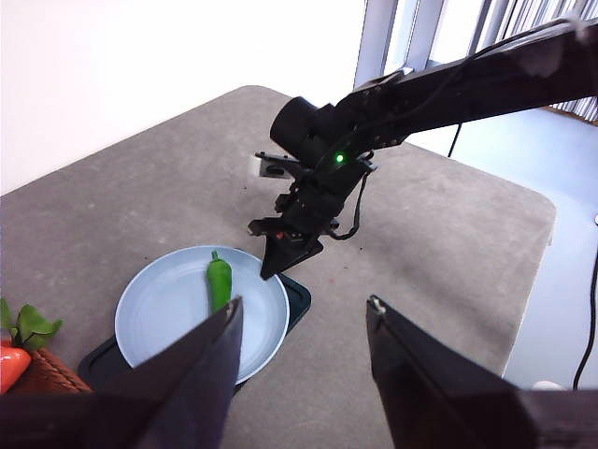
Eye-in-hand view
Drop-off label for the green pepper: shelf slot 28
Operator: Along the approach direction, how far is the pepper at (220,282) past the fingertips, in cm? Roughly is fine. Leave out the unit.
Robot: 38
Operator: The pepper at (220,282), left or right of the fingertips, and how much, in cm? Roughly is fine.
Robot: left: 11
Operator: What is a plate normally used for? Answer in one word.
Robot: Eating
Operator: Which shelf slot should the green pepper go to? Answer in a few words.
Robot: Shelf slot 28
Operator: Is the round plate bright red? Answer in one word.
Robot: No
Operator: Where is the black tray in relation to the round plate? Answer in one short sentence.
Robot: The black tray is under the plate.
